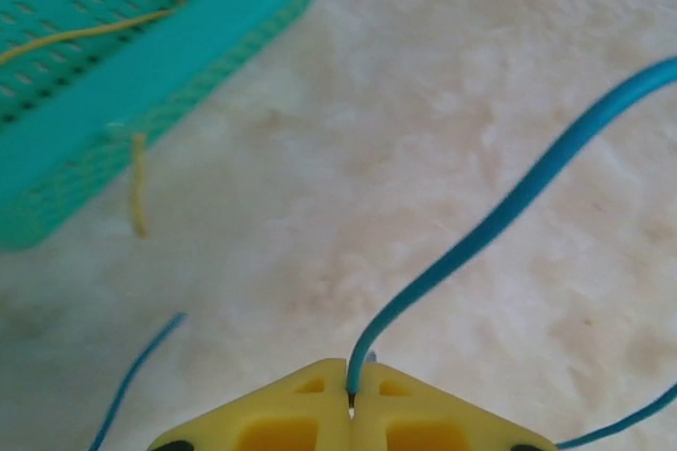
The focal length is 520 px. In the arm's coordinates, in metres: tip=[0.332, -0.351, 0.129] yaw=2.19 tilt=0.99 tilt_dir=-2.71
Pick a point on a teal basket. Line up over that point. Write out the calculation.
Teal basket: pixel (35, 131)
Spot straight below the gripper: (270, 437)
Offset right in the image ≈ -0.068 m
Offset up in the image ≈ 0.050 m
Image right, in the arm's axes = (cos(yaw), sin(yaw)) = (cos(2.19), sin(2.19)) = (-0.580, 0.814)
Image up, in the arm's axes = (-sin(yaw), cos(yaw)) = (-0.814, -0.580)
Move = offset right × image right + offset up × image up = -0.068 × (-0.580, 0.814) + 0.050 × (-0.814, -0.580) = (-0.001, -0.084) m
Target = tip + move = (0.332, -0.351) + (-0.001, -0.084) = (0.331, -0.435) m
Length of the move = √((-0.001)² + (-0.084)²) = 0.084 m
Lined up before the move (within 0.02 m)? 0.084 ≥ 0.02, so no
